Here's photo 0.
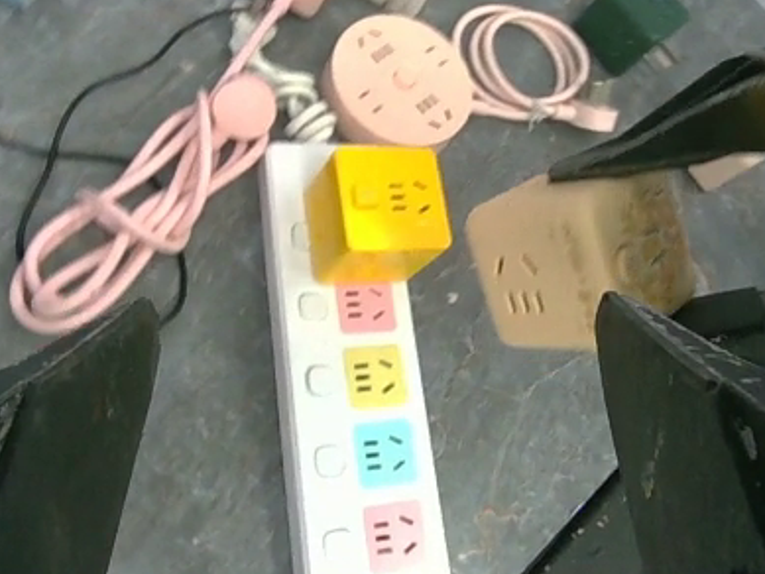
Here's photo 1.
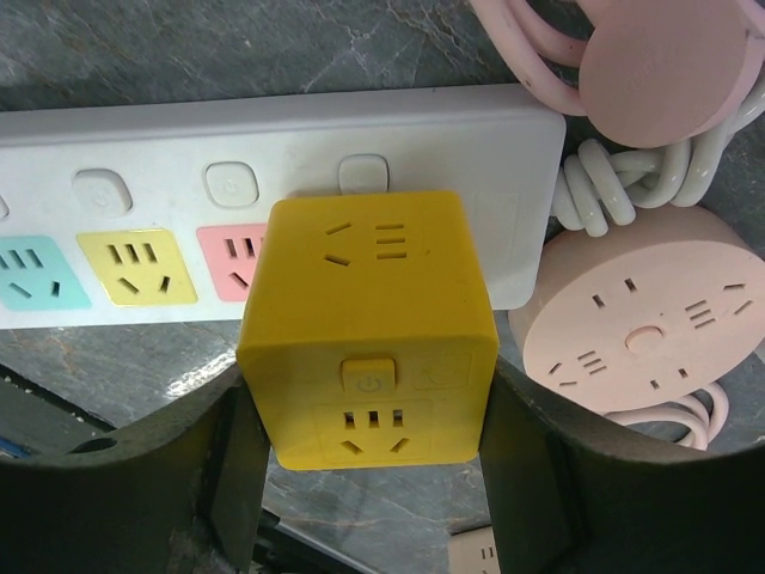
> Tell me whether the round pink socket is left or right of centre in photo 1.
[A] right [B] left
[A] right
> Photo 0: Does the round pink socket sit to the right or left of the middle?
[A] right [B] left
[B] left
